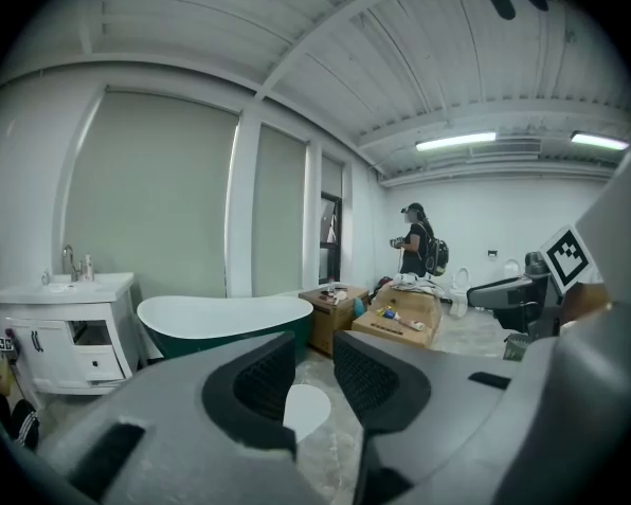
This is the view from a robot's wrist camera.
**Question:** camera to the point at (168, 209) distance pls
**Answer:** 1.070 metres

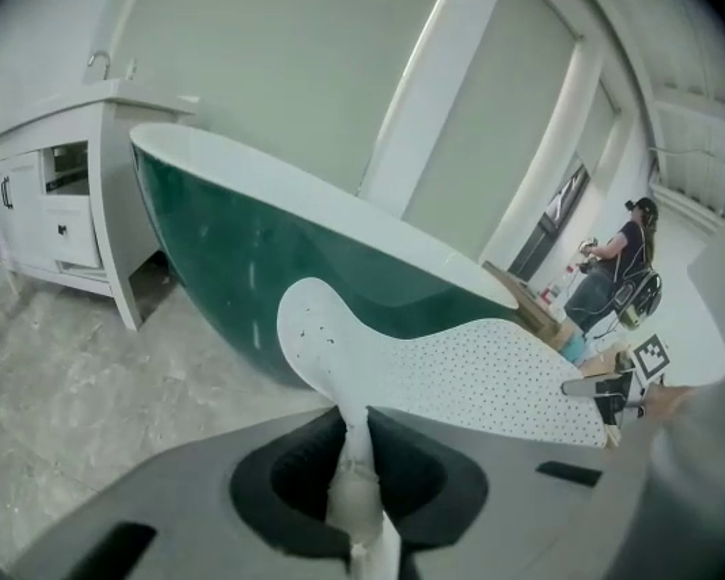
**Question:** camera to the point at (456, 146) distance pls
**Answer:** 0.993 metres

